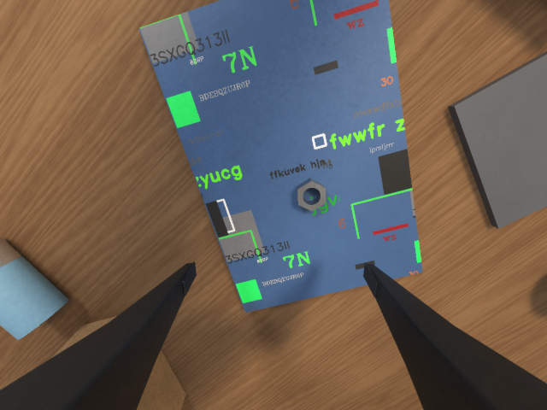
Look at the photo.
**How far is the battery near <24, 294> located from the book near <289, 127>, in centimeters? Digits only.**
19.7

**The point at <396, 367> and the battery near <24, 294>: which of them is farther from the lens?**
point at <396, 367>

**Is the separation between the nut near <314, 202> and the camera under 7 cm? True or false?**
False.

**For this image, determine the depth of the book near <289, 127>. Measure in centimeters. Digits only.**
14.9

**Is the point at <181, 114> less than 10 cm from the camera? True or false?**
False.

